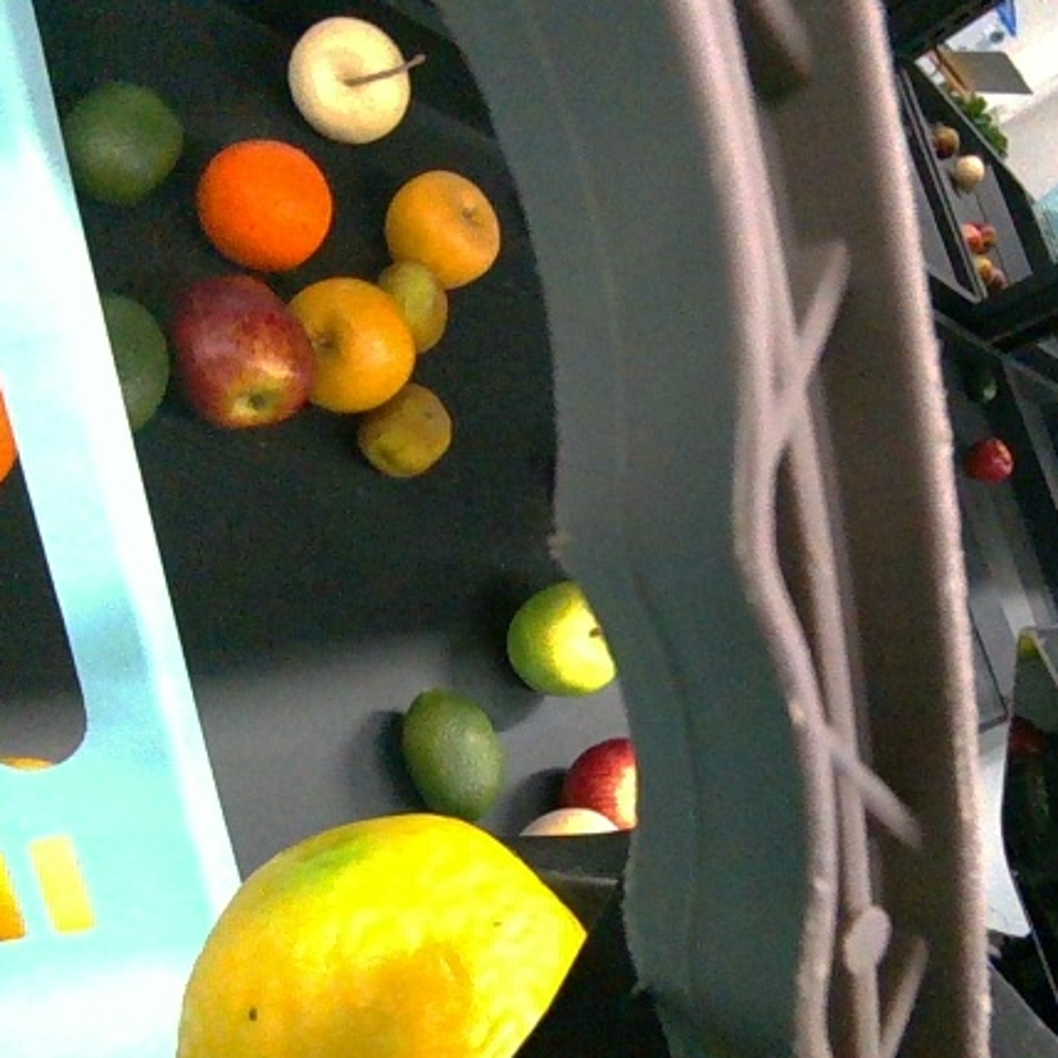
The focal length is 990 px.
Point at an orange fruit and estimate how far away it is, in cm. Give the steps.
Position in the image: (265, 201)
Opposite edges: (198, 206), (332, 206)
Size in pixels = 332 - 198 = 134 px
Actual size ≈ 7.7 cm
Distance from the camera = focal length * actual size / size in pixels = 990 * 7.7 / 134 = 56.9 cm
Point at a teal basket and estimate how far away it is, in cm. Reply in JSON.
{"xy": [23, 1054], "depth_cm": 22.4}
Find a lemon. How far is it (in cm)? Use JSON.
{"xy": [386, 962], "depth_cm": 11.5}
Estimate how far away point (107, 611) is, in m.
0.205
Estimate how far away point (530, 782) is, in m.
0.651
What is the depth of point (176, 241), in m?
0.578
